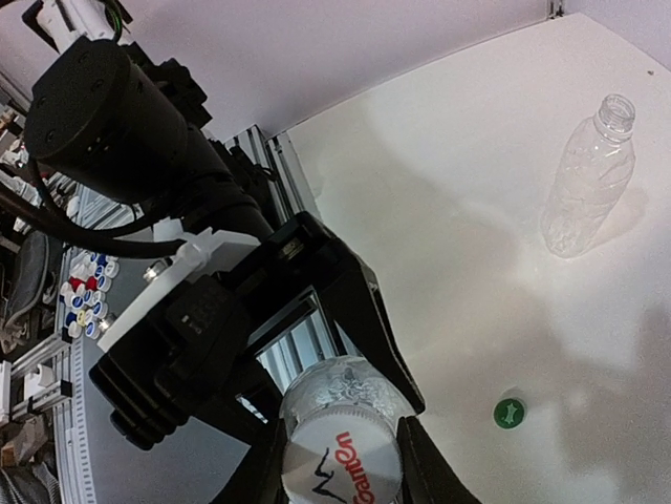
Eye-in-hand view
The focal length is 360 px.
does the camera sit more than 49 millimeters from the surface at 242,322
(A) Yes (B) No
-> A
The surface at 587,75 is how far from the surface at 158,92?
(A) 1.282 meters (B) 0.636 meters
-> B
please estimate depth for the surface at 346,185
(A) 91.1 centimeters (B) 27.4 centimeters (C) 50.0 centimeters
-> C
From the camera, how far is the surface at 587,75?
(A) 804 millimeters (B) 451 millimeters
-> B
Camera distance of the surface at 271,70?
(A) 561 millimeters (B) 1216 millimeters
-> A
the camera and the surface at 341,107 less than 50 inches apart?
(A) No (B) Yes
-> B
